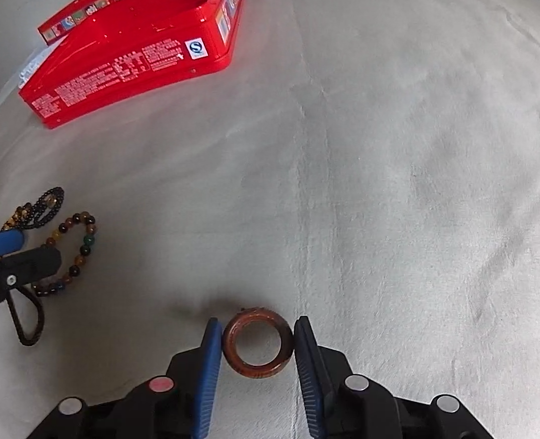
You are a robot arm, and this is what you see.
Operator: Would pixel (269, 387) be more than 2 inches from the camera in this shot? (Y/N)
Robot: Y
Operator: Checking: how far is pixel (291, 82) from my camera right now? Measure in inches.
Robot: 8.9 inches
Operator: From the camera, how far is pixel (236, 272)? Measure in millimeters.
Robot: 155 millimeters
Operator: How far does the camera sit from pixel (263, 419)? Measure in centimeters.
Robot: 11.6 centimeters
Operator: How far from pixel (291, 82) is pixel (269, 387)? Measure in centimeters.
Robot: 21.2 centimeters
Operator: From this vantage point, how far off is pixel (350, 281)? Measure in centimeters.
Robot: 14.1 centimeters
